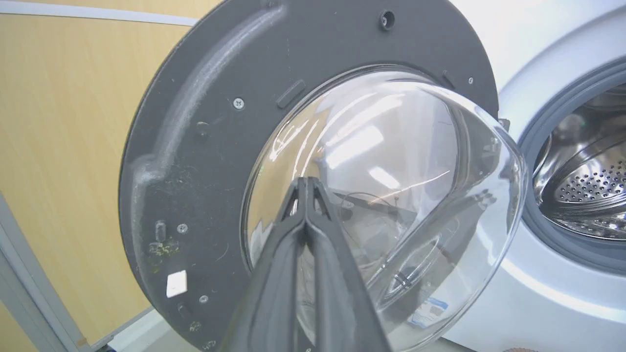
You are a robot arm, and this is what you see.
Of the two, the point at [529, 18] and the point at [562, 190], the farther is the point at [562, 190].
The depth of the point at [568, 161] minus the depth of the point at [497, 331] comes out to -0.115 m.
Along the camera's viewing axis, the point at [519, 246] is 0.411 m out.
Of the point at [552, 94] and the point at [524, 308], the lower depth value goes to the point at [552, 94].
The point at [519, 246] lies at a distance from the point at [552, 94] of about 0.264 m.
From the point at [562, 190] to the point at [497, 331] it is 0.323 m.
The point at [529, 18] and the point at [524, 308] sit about 0.500 m from each other.
